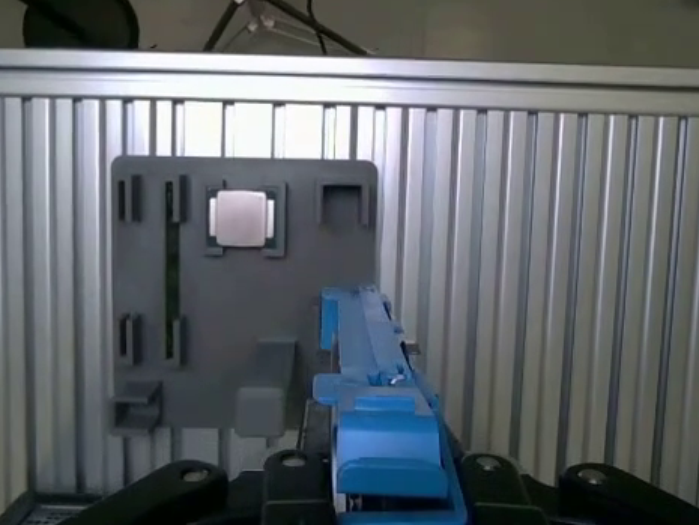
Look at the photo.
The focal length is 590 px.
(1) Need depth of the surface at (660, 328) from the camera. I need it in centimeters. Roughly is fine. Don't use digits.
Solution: forty-nine centimetres
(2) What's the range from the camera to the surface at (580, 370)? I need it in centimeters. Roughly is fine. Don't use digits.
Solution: forty-nine centimetres
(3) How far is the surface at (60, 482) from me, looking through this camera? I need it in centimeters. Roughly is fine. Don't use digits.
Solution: forty-eight centimetres
